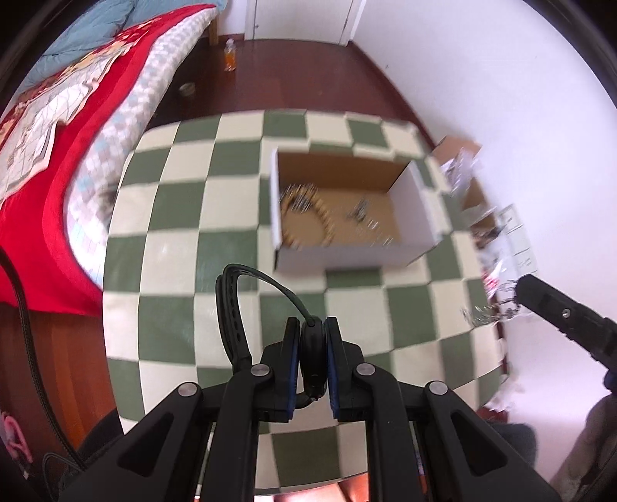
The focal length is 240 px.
I'd like the distance from the camera to point 157,116. Reply in plain English.
=> Estimated at 82.7 cm.
How much distance lies between point 209,401 and point 157,116, point to point? Reply in plain English.
=> approx 129.8 cm
Distance of point 286,100 from the lens? Reply in plain English.
=> About 97.8 cm.
If you measured from the camera, how much farther would point 445,124 be than point 209,401? Reply in plain English.
=> Roughly 78.6 cm.
Camera distance of point 442,399? Reply in plain English.
=> I'd estimate 6.1 cm.
Estimate how far point 442,399 lies from point 133,130 in the physical scene. Reply in plain English.
=> About 55.6 cm, straight-line.
